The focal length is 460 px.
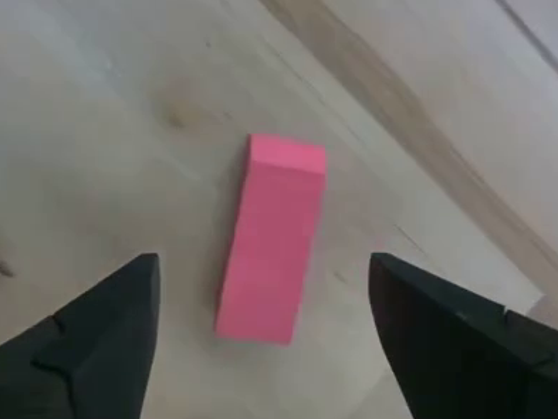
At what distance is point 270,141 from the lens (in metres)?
0.11

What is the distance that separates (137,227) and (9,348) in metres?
0.06

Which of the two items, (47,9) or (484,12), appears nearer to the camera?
(47,9)

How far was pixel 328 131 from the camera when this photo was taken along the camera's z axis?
0.12 metres

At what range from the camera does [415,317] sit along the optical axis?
0.09 m

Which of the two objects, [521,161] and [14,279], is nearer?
[14,279]

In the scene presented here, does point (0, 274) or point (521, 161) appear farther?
point (521, 161)

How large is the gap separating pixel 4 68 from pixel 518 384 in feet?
0.38

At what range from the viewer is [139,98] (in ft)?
0.35

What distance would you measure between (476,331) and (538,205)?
7.5 centimetres

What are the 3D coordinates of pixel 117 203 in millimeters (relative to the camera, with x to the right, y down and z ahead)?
(-40, -1, 110)

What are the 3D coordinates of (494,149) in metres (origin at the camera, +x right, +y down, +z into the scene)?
(0.057, -0.016, 0.128)

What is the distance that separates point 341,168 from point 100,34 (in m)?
0.07

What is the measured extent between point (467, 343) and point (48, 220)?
92 millimetres

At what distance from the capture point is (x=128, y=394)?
78mm

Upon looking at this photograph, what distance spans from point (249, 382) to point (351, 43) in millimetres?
92

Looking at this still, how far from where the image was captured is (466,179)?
127 mm

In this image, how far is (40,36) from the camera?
10.0cm

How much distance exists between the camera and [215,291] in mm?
118

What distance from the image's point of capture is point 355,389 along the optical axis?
0.13 meters

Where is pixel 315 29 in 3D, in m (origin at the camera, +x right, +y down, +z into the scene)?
(0.009, -0.045, 0.113)
